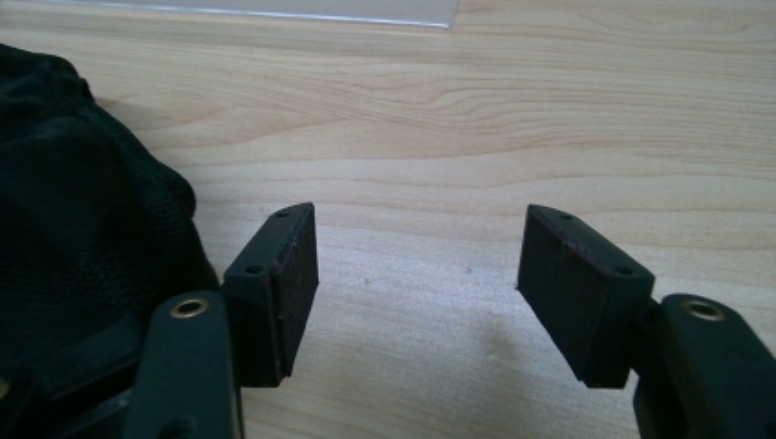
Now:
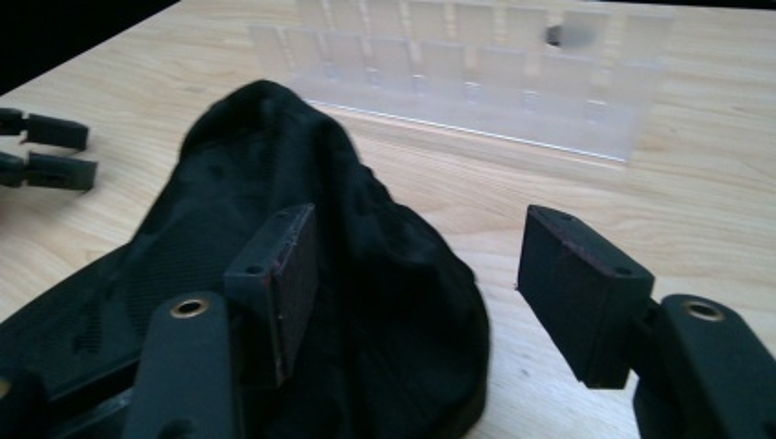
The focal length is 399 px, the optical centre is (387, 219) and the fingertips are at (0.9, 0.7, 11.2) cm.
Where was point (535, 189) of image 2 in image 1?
[337, 73]
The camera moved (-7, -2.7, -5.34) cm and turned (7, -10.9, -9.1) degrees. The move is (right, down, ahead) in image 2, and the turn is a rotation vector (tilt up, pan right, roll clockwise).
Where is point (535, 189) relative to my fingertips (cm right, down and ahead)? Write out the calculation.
Match in image 1: (337, 73)
Lens distortion: small
Without the rotation = (337, 73) rotated by (-7, 10.9, 9.1) degrees = (432, 126)
Disparity in x = 432 - 535 = -103 px
Pixels from centre = 432 - 387 = 45 px
Depth = (focal length × move right - pixels from centre × move ahead) / disparity = (399 × (-7) - 45 × (-5.34)) / (-103) = (-2793 - (-240.3)) / (-103) = -2552.7 / (-103) = 24.8 cm
Right of the camera = (x - centre x) × depth / focal length = (535 - 387) × 24.8 / 399 = 9.2 cm
Down from the camera = (y - centre y) × depth / focal length = (189 - 219) × 24.8 / 399 = -1.9 cm
From the fingertips = (right, down, depth) - fingertips = (9.2, -1.9, 24.8) - (0.9, 0.7, 11.2) = (8.3, -2.6, 13.6) cm
Between the fingers? no
